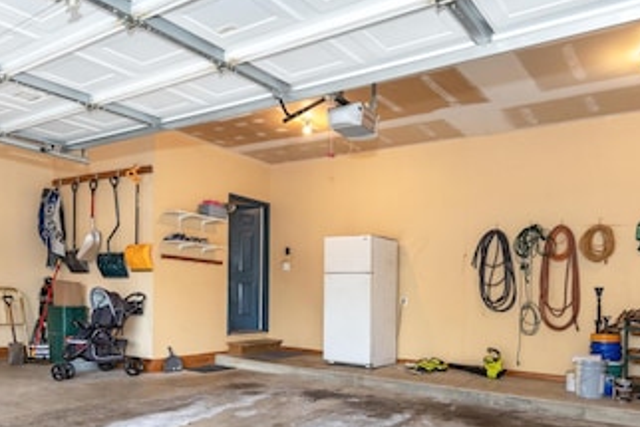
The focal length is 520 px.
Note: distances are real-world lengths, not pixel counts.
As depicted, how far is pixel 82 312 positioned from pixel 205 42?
4954mm

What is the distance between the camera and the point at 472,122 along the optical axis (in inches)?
263

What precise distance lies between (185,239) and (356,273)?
240 centimetres

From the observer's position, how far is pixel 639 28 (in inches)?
167

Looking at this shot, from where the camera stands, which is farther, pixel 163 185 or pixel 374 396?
pixel 163 185

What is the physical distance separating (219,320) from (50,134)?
3481mm

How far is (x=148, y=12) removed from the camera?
126 inches

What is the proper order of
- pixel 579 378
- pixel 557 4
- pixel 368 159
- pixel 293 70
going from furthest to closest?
pixel 368 159 → pixel 579 378 → pixel 293 70 → pixel 557 4

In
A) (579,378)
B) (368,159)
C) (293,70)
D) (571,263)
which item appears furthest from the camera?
(368,159)

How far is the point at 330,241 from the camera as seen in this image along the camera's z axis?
7.26 metres

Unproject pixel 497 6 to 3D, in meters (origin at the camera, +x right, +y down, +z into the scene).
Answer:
(1.00, -1.12, 3.05)

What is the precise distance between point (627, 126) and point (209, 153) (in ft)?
18.1

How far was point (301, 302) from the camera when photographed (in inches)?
333

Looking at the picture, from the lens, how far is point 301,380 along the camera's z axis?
20.9 feet

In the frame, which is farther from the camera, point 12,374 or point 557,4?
point 12,374

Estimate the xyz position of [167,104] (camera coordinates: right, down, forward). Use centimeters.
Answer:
(-130, -90, 468)

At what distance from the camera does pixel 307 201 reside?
8.63 metres

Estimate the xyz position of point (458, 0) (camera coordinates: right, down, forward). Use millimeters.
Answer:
(739, -1098, 2913)

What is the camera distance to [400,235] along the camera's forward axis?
767cm

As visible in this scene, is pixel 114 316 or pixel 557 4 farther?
pixel 114 316

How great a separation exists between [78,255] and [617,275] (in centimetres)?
716

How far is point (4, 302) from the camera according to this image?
7.61 metres

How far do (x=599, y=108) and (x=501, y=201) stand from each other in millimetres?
1562
